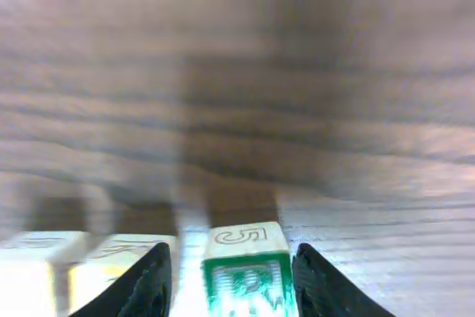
the cube at (246, 263) distance from lens: 8.6 centimetres
sideways offset of the cube at (246, 263) from fingertips: right by 0.6 centimetres
